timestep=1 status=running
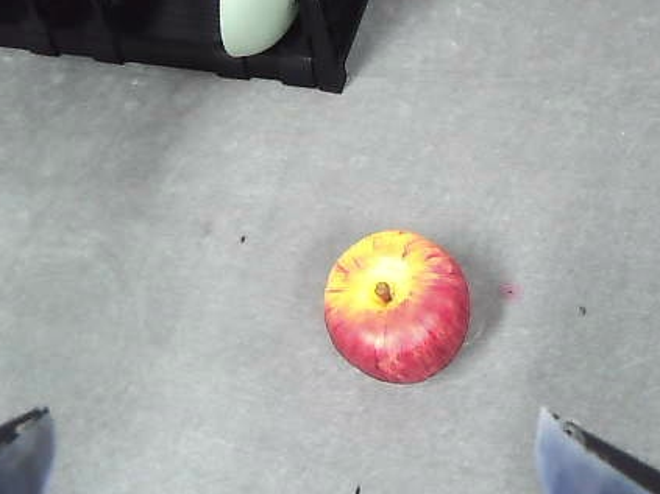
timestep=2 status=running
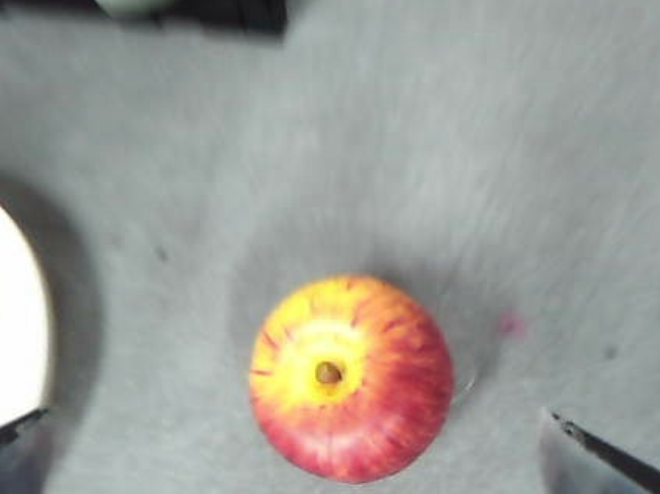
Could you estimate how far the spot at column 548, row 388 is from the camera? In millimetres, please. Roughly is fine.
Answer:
Judging by eye, the spot at column 548, row 388 is 270 mm from the camera.
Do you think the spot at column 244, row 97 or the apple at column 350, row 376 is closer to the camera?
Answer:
In this photo, of the spot at column 244, row 97 and the apple at column 350, row 376, the one closer to the camera is the apple at column 350, row 376.
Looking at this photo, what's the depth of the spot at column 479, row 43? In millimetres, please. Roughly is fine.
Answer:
Measured from the camera, the spot at column 479, row 43 is 321 mm away.
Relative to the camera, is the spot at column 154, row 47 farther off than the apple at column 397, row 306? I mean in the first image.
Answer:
yes
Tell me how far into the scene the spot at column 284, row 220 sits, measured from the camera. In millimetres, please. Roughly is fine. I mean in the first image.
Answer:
The camera is separated from the spot at column 284, row 220 by 426 mm.
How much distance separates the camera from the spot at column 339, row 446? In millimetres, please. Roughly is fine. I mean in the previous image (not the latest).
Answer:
The spot at column 339, row 446 lies at roughly 356 mm from the camera.
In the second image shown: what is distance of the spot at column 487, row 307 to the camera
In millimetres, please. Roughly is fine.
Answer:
The depth of the spot at column 487, row 307 is 284 mm.
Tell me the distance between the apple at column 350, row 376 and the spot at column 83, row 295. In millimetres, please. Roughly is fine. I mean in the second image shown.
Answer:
A straight line from the apple at column 350, row 376 to the spot at column 83, row 295 would be 159 mm long.
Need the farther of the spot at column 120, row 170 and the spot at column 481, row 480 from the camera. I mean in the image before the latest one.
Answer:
Of the spot at column 120, row 170 and the spot at column 481, row 480, the more remote from the camera is the spot at column 120, row 170.
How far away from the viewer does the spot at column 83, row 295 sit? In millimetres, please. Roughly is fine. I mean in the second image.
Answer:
The spot at column 83, row 295 lies at roughly 327 mm from the camera.
